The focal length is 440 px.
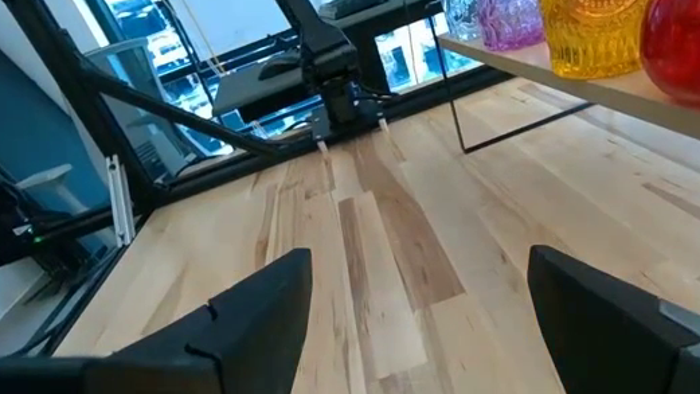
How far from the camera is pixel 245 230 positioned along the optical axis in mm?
564

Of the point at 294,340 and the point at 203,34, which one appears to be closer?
the point at 294,340

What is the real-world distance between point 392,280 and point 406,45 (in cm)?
89.1

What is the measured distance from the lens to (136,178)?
741 millimetres

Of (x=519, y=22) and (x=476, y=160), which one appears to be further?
(x=476, y=160)

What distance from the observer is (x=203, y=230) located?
2.005 ft

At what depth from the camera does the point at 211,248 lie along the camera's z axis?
55.5 cm

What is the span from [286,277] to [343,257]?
1.136 feet

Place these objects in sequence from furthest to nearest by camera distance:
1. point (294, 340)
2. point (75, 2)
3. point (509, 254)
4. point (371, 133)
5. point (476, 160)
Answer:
1. point (75, 2)
2. point (371, 133)
3. point (476, 160)
4. point (509, 254)
5. point (294, 340)

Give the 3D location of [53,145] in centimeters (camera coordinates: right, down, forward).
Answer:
(-189.1, -32.6, 290.1)

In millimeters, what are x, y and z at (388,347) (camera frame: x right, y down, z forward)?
(28, 107, 309)

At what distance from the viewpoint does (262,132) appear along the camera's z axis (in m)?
1.104

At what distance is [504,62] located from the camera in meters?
0.314

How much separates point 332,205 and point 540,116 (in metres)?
0.295

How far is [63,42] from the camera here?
2.120 feet

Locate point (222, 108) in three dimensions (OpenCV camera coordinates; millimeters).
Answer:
(-305, -214, 1071)

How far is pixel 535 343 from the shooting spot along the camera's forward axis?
266mm

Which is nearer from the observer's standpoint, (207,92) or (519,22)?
(519,22)

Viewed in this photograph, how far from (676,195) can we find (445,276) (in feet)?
0.652

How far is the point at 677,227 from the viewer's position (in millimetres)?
303

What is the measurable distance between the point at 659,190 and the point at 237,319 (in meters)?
0.392

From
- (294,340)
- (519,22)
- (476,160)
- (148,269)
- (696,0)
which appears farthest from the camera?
(148,269)

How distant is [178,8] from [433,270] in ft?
11.189
